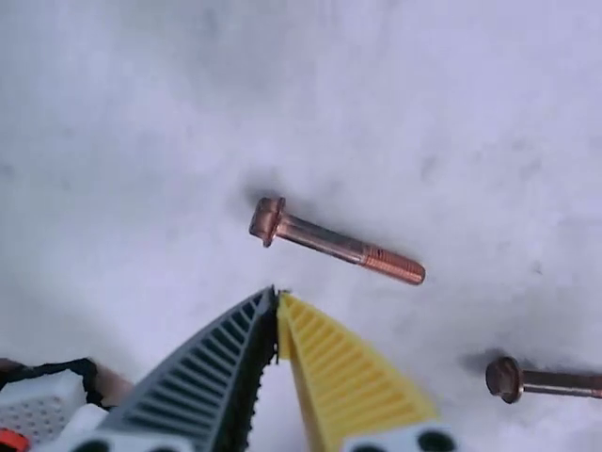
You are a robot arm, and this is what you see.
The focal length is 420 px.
Please determine whether the point at x=519, y=191 is closer to the camera than the point at x=406, y=401. Return a boolean.
false
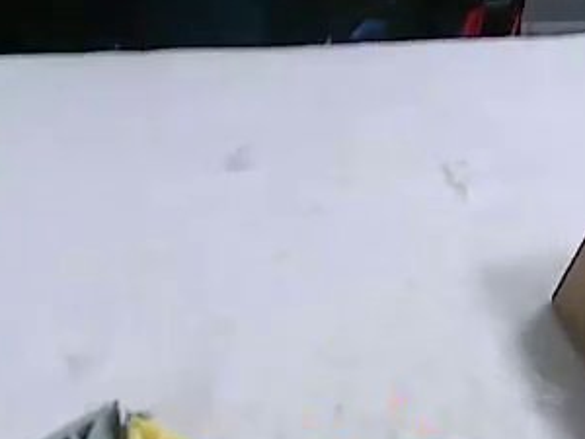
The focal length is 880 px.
Please determine whether the point at x=437, y=404 is closer to the camera than the point at x=318, y=227. Return a boolean.
true
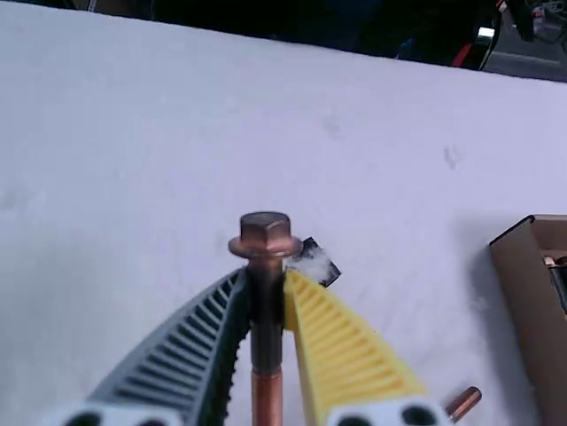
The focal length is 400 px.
Please determine whether the point at x=50, y=309 is closer to the camera than the point at x=401, y=247. Return a boolean.
true
